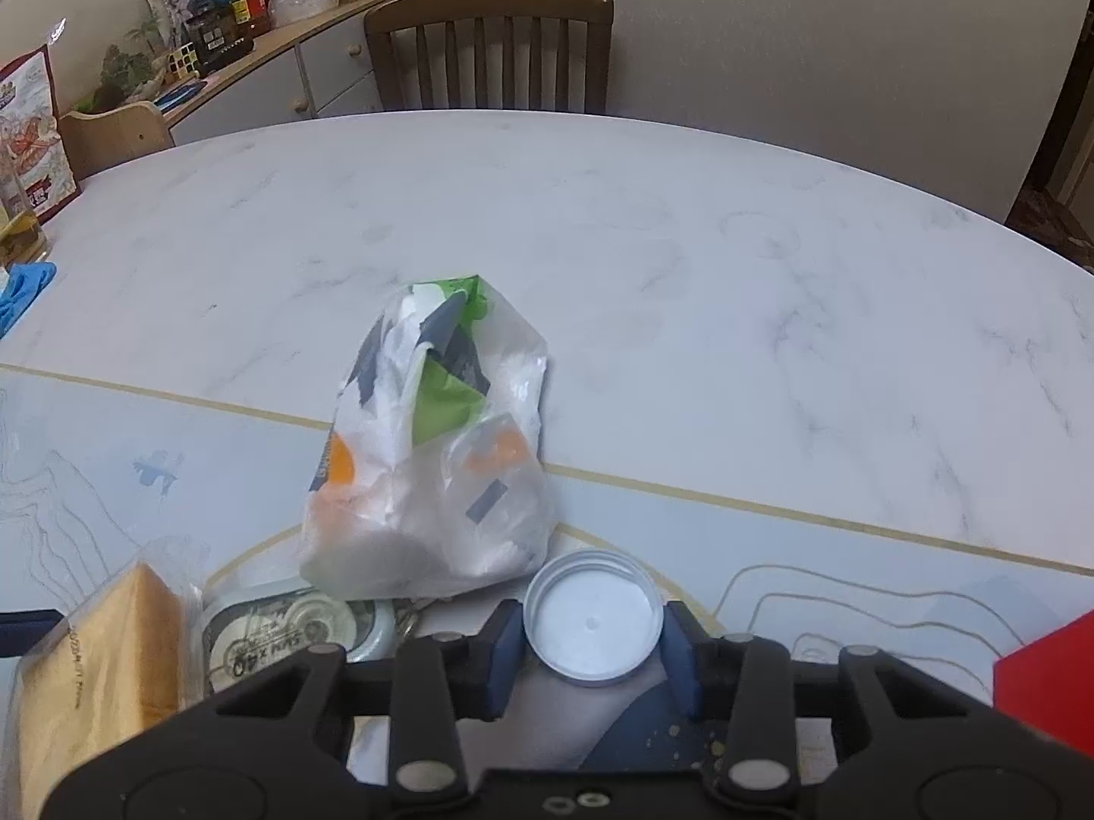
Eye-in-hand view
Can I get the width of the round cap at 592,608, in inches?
I'd estimate 1.5 in.

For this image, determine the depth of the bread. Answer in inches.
Close to 4.5 in.

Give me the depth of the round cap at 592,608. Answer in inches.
Estimated at 5.9 in.

